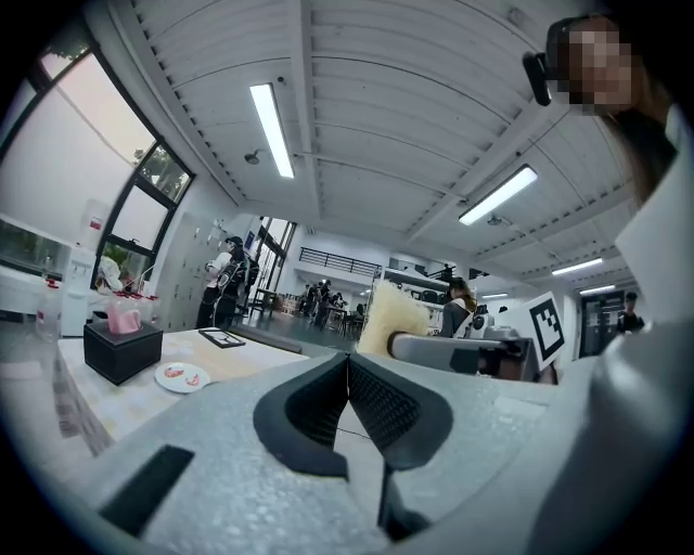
point [396, 211] depth from viewpoint:
9.4 feet
line length point [409, 369] to point [249, 218]:
16.0 feet
nearer the camera, point [249, 218] or point [405, 214]:
point [405, 214]
